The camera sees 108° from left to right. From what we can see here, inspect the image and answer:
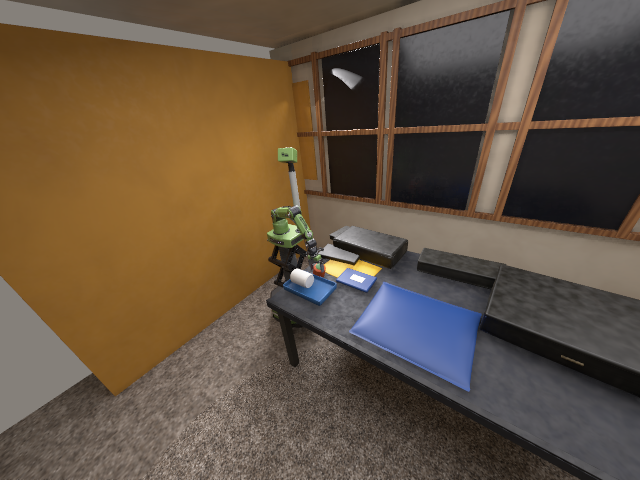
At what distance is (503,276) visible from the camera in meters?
1.430

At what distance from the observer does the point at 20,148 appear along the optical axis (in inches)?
49.32

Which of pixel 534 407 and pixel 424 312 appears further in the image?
pixel 424 312

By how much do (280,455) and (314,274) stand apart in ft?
3.835

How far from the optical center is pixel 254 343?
2.219 meters

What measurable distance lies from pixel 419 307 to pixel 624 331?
0.853 m

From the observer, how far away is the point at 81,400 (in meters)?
1.889

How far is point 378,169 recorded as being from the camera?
2.480 metres

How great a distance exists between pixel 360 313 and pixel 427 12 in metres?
2.284

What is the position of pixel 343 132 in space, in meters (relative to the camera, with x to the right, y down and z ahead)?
(0.257, -1.176, 2.527)

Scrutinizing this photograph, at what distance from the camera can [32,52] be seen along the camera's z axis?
1.217 meters

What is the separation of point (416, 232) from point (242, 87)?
7.556ft

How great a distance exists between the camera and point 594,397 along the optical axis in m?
0.959

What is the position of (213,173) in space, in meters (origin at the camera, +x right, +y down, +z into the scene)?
(-0.989, -0.618, 2.144)

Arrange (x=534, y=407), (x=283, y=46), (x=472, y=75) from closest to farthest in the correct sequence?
(x=534, y=407)
(x=472, y=75)
(x=283, y=46)

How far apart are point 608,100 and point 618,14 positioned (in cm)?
43.8

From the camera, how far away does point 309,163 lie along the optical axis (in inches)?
118.36

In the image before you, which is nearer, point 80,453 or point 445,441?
point 445,441

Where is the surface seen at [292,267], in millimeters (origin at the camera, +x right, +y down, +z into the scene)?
(-249, 249, 2094)

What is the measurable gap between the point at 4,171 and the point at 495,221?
3.389m

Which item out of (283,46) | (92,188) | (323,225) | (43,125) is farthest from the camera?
(323,225)

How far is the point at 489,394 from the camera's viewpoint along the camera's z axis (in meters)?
1.004

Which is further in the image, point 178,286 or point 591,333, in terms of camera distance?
point 178,286
